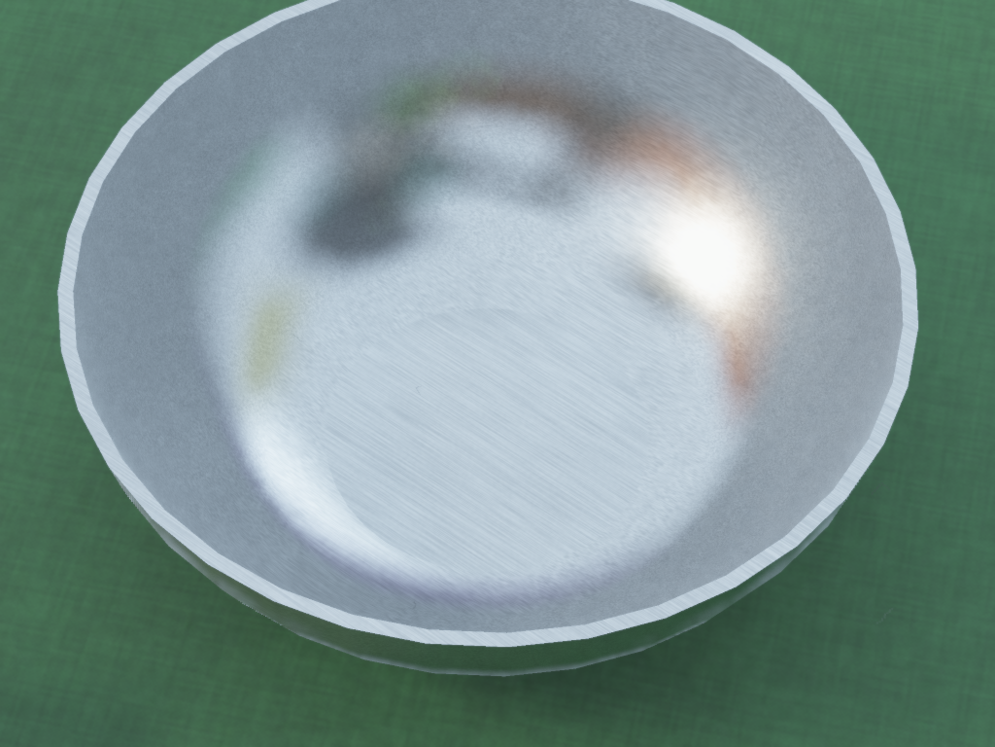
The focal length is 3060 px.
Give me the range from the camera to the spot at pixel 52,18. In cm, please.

73 cm

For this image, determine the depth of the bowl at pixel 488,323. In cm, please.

67 cm

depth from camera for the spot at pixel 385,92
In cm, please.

67 cm

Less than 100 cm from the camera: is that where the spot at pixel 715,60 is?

yes

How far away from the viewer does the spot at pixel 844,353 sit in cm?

63 cm

